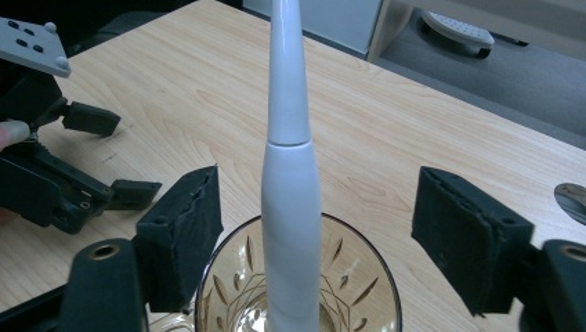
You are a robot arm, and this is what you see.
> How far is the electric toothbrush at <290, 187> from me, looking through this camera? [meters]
0.092
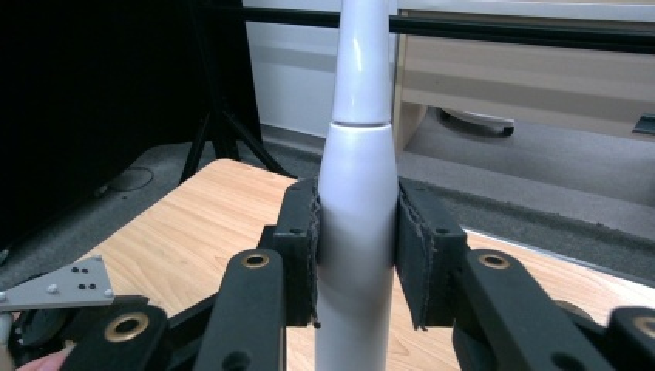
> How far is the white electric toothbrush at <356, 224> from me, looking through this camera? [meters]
0.090
